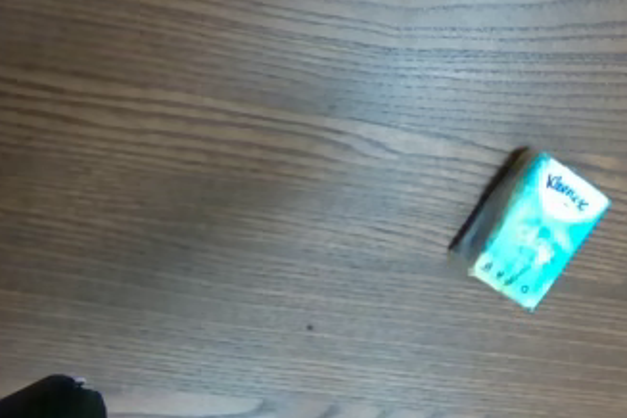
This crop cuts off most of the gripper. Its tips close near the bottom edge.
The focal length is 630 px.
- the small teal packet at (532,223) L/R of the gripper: right
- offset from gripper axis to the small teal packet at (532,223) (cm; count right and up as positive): 8, -9
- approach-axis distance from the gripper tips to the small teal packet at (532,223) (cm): 21
